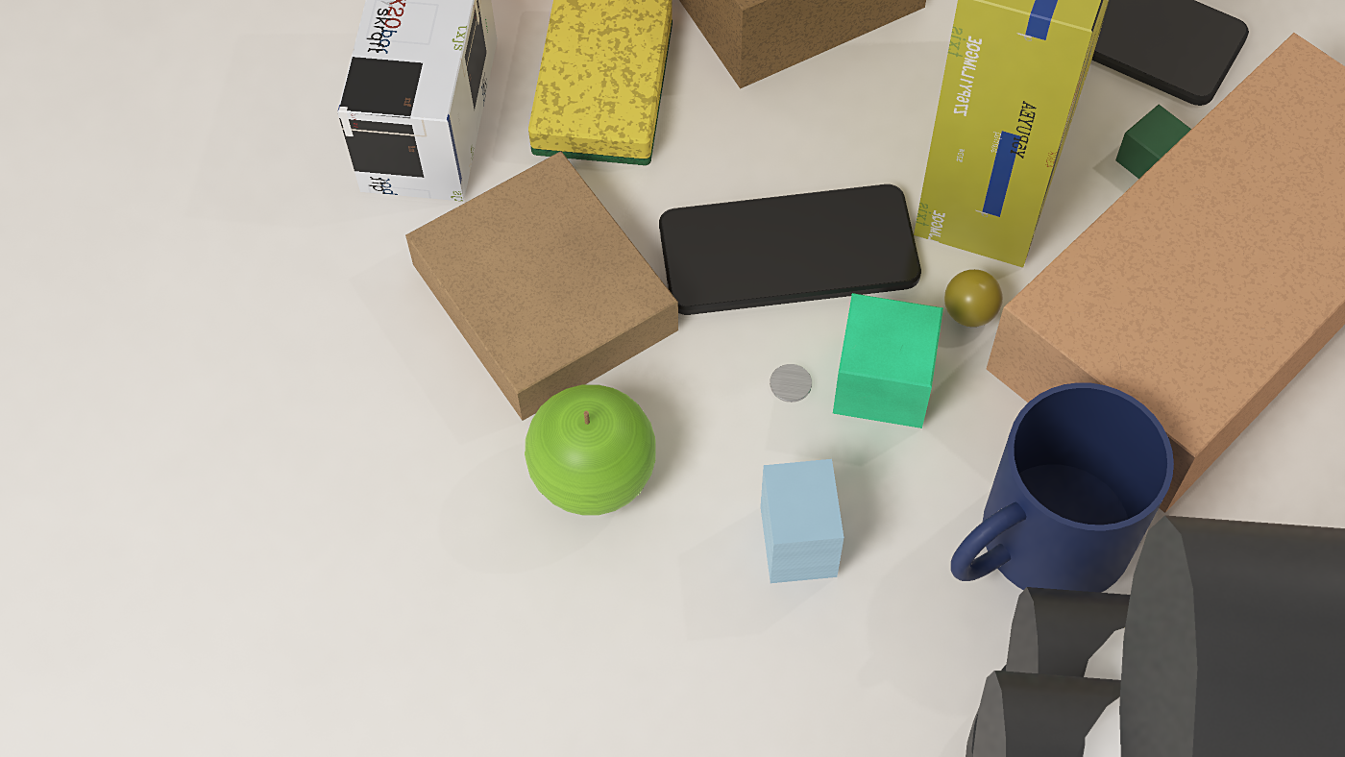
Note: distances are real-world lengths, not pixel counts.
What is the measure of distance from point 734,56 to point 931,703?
0.404m

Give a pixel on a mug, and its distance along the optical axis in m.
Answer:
(1077, 478), 0.977 m

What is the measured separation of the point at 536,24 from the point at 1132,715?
0.684m

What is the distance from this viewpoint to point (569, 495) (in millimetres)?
935

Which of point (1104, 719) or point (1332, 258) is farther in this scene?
point (1332, 258)

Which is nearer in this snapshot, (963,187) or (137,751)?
(137,751)

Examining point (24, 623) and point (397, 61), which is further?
point (397, 61)

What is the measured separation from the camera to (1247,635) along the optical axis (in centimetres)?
50.2

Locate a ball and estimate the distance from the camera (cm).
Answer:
[973,298], 100.2 cm

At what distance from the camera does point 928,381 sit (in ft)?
3.135

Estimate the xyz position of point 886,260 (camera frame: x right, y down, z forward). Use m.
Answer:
(0.121, -0.067, 1.039)

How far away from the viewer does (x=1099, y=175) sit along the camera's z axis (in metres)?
1.075

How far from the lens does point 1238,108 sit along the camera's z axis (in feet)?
3.321

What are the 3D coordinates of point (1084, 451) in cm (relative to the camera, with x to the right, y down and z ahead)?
(21.6, 3.8, 96.2)

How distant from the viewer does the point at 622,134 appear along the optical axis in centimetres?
106.3

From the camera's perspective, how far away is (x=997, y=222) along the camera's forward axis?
101.6 cm

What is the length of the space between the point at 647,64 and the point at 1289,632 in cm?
66.4

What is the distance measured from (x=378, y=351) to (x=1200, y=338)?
0.444 meters

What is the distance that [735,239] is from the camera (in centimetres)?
104.7
